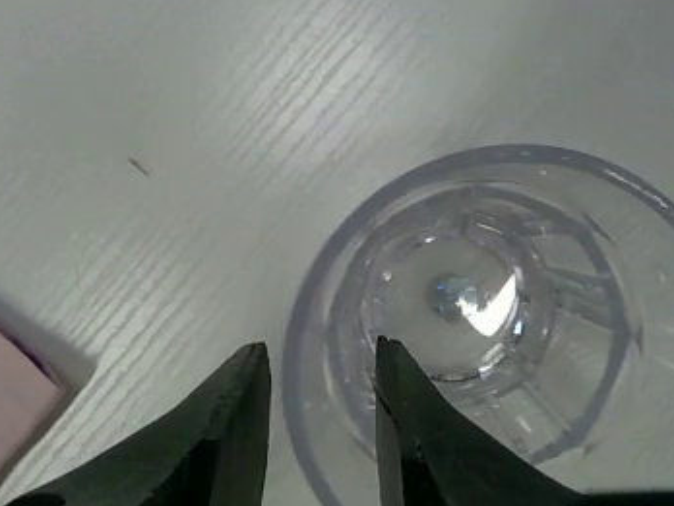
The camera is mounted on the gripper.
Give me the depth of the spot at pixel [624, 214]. 0.220 metres.
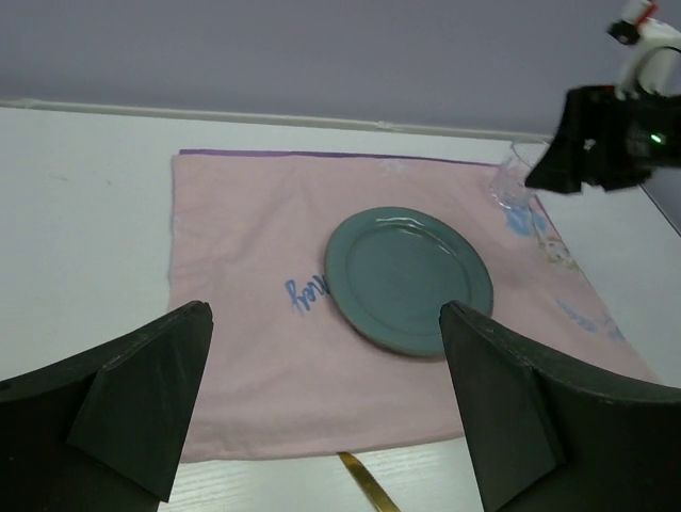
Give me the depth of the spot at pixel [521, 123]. 0.797 metres.
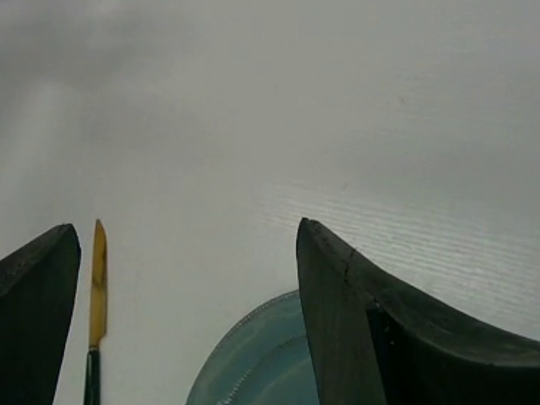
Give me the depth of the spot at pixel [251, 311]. 0.394 metres.
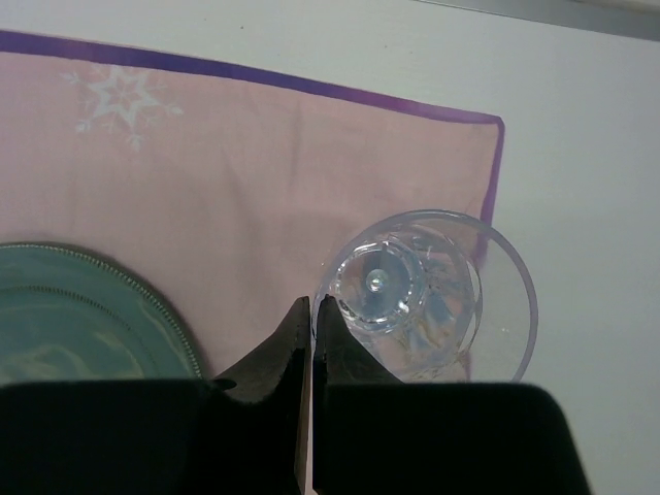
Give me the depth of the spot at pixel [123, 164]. 0.260 metres.
